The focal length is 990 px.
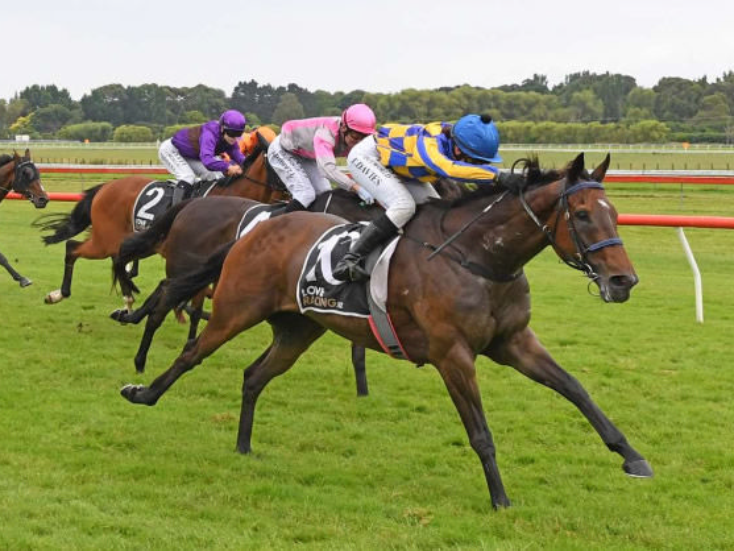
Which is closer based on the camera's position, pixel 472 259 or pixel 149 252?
pixel 472 259

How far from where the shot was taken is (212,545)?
390 cm

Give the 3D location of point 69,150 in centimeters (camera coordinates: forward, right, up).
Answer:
(5627, -1697, 710)

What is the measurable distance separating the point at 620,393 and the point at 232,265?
9.50 feet

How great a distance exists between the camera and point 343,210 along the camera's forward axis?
269 inches

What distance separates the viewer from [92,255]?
9118 mm

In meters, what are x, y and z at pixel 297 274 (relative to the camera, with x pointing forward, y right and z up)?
(5.07, -0.36, 0.00)

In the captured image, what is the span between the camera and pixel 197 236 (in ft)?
22.2

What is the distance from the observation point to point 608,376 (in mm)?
7155

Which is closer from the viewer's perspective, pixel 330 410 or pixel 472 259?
pixel 472 259

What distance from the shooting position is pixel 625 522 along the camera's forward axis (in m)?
4.23

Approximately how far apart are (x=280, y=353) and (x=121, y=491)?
1.17m

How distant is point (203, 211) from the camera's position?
267 inches

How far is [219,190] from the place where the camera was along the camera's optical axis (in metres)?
8.43

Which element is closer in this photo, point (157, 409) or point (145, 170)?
point (157, 409)

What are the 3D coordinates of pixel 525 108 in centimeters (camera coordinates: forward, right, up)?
(7407, 1183, 1247)

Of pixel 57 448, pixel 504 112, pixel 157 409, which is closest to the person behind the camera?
pixel 57 448

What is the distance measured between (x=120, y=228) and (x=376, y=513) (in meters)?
5.31

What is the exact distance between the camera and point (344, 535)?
4054mm

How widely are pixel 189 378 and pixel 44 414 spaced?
1.31 m

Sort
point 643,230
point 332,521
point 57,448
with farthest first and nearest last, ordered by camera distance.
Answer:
point 643,230, point 57,448, point 332,521

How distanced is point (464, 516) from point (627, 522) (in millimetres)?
695

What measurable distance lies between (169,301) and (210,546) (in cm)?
231
